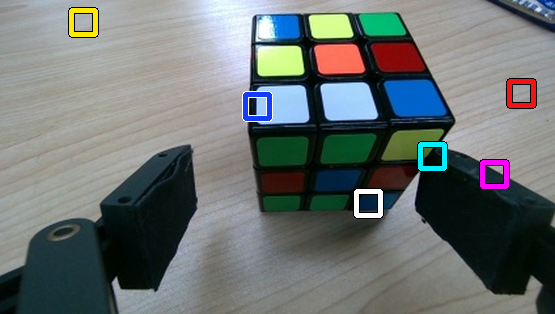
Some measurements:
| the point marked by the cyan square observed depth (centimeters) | 8.5 |
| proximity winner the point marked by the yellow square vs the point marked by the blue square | point marked by the blue square |
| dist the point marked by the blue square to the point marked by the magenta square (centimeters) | 6.2 |
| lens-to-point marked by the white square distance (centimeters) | 11.6 |
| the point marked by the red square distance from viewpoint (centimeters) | 16.0 |
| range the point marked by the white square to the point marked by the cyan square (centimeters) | 3.7 |
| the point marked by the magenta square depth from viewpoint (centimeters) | 7.2 |
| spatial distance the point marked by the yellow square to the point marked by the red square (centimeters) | 29.1 |
